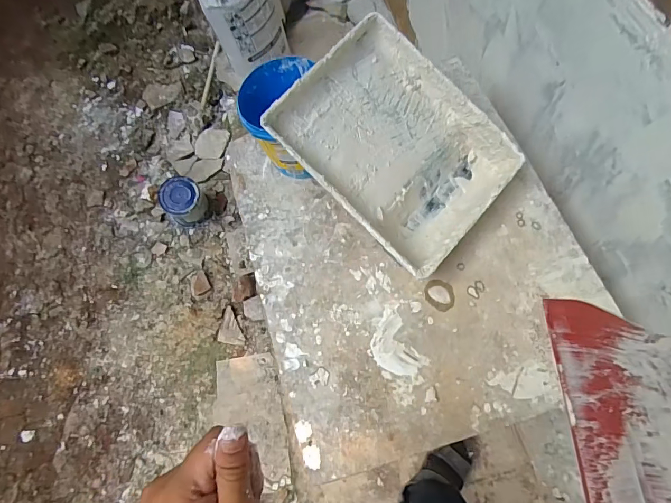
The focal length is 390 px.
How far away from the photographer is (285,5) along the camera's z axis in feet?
5.637

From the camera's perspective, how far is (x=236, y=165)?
82.9 cm

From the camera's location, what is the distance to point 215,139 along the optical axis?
1.710 metres

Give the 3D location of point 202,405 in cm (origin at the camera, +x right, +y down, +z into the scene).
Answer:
(-43.9, 50.6, 129.6)

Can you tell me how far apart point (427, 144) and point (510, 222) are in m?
0.199

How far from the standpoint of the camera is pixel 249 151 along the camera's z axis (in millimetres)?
841

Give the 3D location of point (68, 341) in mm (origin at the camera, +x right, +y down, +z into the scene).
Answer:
(-983, 332, 1453)

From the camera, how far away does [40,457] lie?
1314 millimetres

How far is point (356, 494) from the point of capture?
103.3cm

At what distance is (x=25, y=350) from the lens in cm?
146.8

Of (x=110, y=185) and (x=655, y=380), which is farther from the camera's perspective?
(x=110, y=185)

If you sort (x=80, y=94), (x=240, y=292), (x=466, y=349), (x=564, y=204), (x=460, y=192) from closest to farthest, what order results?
(x=466, y=349) < (x=460, y=192) < (x=564, y=204) < (x=240, y=292) < (x=80, y=94)

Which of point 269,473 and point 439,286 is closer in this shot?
point 439,286

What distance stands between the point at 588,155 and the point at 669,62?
198mm

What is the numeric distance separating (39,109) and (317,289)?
205.5cm

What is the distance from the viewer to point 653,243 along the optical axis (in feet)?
1.985

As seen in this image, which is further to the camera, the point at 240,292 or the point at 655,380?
the point at 240,292

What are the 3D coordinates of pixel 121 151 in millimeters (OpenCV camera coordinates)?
(-959, -447, 1769)

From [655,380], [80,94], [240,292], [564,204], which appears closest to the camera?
[655,380]

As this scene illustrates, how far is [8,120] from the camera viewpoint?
1946mm

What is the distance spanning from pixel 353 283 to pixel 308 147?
24.5 centimetres

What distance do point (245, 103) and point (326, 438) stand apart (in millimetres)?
563

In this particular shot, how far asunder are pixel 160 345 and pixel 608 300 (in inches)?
52.45
